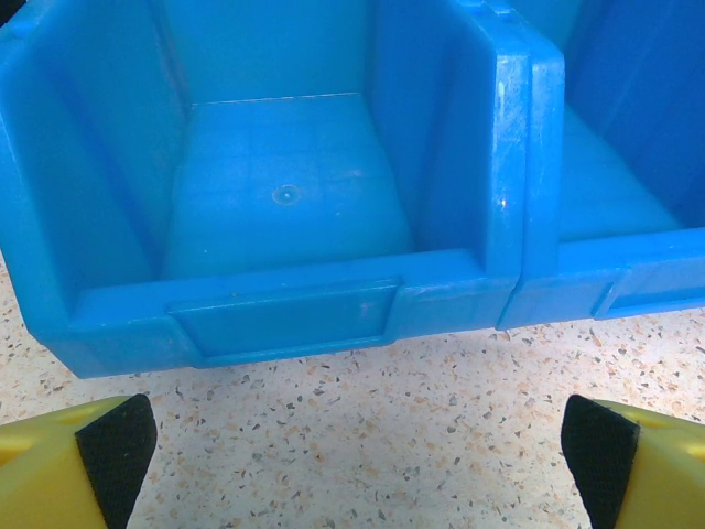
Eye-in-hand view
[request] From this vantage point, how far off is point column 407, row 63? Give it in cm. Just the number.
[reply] 20.3
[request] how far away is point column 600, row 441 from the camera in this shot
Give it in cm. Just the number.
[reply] 8.0
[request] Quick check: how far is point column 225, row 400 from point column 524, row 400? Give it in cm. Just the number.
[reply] 11.9
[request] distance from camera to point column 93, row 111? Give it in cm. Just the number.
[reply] 15.8
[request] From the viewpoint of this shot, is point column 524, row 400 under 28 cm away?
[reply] Yes
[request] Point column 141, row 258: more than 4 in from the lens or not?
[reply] Yes
